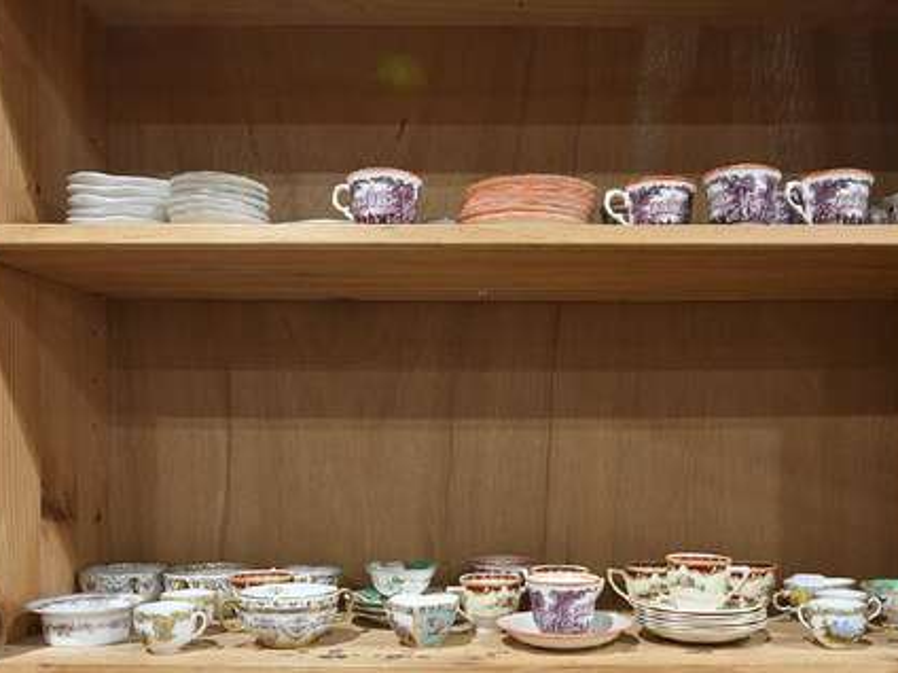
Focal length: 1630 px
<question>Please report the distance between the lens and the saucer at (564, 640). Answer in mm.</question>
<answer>1736</answer>
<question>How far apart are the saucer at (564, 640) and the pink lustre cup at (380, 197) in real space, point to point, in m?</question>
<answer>0.522</answer>
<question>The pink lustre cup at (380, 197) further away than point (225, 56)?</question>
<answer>no</answer>
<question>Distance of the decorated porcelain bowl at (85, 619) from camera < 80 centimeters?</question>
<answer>no</answer>
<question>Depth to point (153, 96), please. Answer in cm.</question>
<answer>208.5</answer>
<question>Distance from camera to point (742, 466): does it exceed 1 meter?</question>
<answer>yes</answer>
